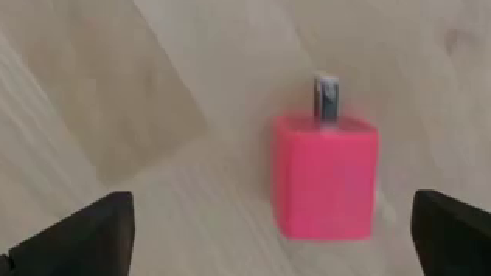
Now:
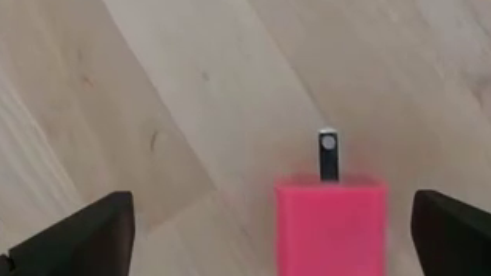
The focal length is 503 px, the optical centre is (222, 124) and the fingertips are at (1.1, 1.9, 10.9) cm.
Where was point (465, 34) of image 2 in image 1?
out of view
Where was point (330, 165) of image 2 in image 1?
[327, 111]
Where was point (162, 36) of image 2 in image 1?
out of view
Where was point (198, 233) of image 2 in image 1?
[193, 169]
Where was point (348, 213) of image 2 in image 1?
[346, 157]
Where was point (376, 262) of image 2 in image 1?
[367, 198]
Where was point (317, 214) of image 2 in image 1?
[318, 158]
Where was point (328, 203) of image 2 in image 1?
[329, 149]
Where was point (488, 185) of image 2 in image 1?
[449, 125]
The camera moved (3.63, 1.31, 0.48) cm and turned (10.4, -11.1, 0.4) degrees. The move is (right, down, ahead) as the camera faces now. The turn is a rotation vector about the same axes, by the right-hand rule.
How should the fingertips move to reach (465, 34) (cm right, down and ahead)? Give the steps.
In image 1: out of view, so can't triangulate
Estimated depth ~ 17.2 cm
Right of the camera = (x - centre x) * depth / focal length = (465 - 222) * 17.2 / 503 = 8.3 cm
Down from the camera = (y - centre y) * depth / focal length = (34 - 124) * 17.2 / 503 = -3.1 cm
Offset = (right, down, depth) - fingertips = (8.3, -3.1, 17.2) - (1.1, 1.9, 10.9) = (7.2, -5.0, 6.3) cm
Between the fingers? no
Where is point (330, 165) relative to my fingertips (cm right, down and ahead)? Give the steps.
In image 1: (327, 111)
Lens distortion: small
Corrected for the turn = (327, 111) rotated by (-10.4, 11.1, -0.4) degrees = (437, 204)
Shift in x = 437 - 330 = 107 px
Pixels from centre = 437 - 222 = 215 px
Depth = (focal length * move right - pixels from centre * move ahead) / shift = (503 * 3.63 - 215 * 0.48) / 107 = (1825.89 - 103.2) / 107 = 1722.69 / 107 = 16.1 cm
Right of the camera = (x - centre x) * depth / focal length = (330 - 222) * 16.1 / 503 = 3.5 cm
Down from the camera = (y - centre y) * depth / focal length = (165 - 124) * 16.1 / 503 = 1.3 cm
Offset = (right, down, depth) - fingertips = (3.5, 1.3, 16.1) - (1.1, 1.9, 10.9) = (2.4, -0.6, 5.2) cm
Between the fingers? no
